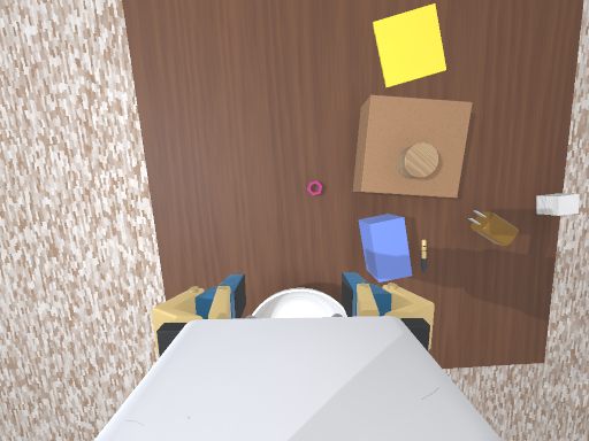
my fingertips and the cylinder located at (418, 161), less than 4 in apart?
No.

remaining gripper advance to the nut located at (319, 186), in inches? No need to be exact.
7

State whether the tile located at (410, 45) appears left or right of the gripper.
right

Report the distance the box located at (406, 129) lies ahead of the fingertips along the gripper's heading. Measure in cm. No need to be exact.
15

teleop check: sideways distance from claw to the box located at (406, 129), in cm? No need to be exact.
right: 14

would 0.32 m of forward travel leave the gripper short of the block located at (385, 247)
No.

